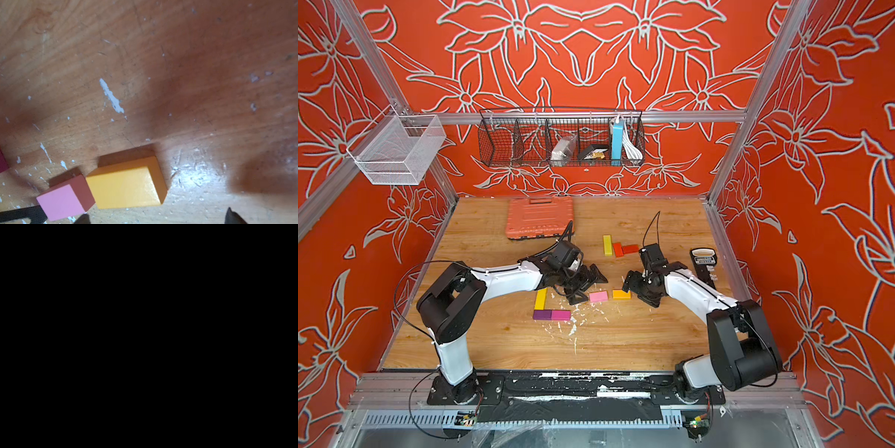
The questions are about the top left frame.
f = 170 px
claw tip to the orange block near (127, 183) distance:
0.038 m
